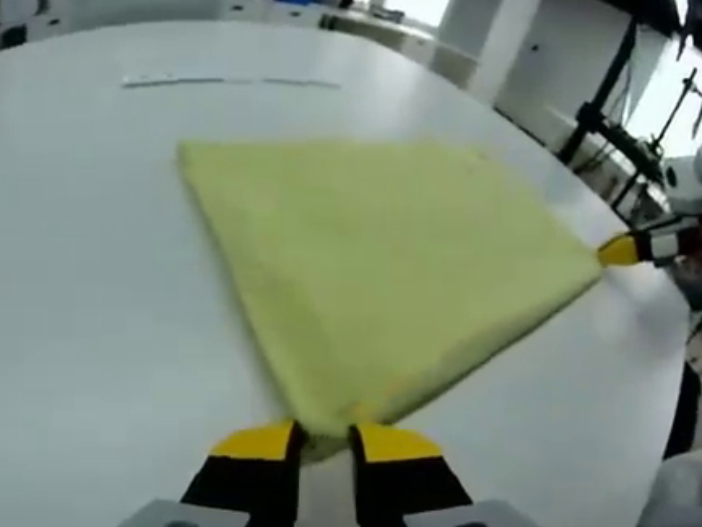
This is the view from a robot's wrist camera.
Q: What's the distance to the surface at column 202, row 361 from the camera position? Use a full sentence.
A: Along the camera's viewing axis, the surface at column 202, row 361 is 0.137 m out.
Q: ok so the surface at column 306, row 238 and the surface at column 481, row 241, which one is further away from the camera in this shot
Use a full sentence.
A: Of the surface at column 306, row 238 and the surface at column 481, row 241, the one farther from the camera is the surface at column 481, row 241.
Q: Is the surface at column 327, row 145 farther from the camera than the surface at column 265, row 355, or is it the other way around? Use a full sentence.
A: Depth comparison of the surface at column 327, row 145 and the surface at column 265, row 355: the farther is the surface at column 327, row 145.
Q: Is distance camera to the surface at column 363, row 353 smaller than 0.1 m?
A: no
